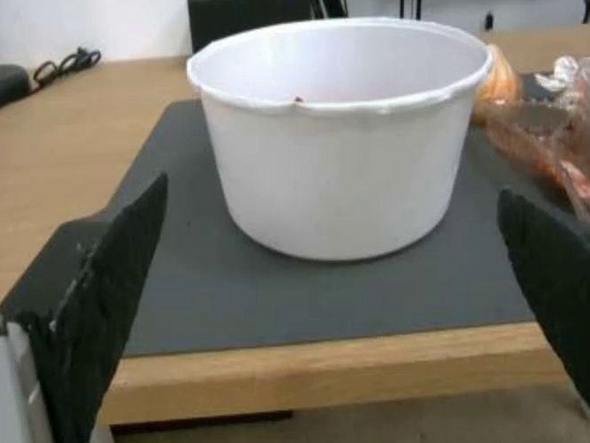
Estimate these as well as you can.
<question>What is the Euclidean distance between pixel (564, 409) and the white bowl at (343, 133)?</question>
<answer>122.4 centimeters</answer>
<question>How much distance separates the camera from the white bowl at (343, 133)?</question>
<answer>25.9 centimeters</answer>
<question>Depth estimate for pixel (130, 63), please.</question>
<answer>80.9 centimeters</answer>
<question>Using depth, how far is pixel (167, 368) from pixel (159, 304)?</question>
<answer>4.8 centimeters</answer>
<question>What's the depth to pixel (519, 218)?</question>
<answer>11.4 centimeters</answer>
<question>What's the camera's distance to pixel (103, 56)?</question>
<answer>82.7 centimeters</answer>
